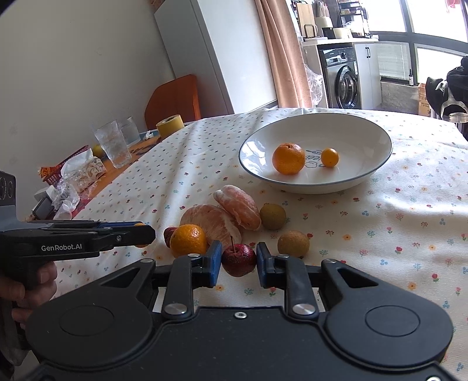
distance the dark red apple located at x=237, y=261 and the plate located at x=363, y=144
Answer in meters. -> ~0.253 m
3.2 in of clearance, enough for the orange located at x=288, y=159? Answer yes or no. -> yes
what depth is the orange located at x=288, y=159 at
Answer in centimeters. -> ~26.1 cm
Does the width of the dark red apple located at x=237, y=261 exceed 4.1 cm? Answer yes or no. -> no
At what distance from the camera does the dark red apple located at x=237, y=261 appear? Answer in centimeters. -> ~11.8 cm
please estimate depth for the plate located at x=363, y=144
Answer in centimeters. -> ~26.7 cm
